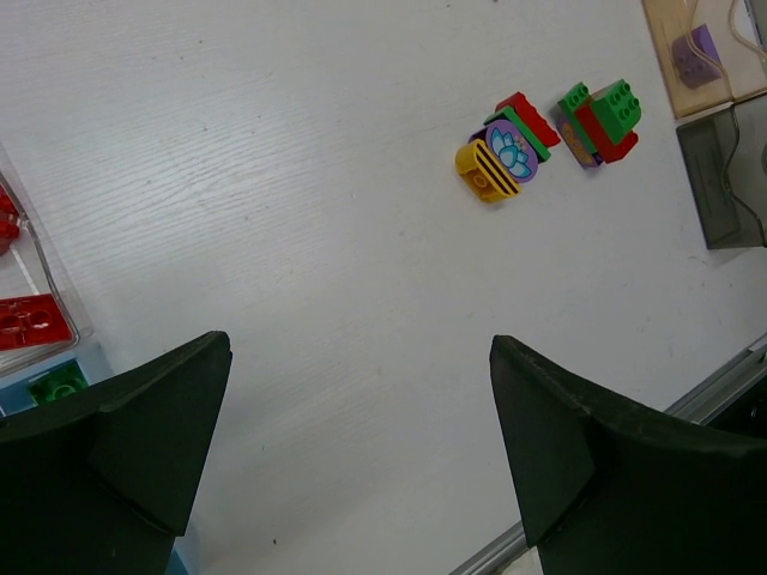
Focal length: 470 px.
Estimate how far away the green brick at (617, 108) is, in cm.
45.0
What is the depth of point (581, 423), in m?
0.083
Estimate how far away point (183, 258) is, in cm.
35.2
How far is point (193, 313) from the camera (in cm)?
35.4
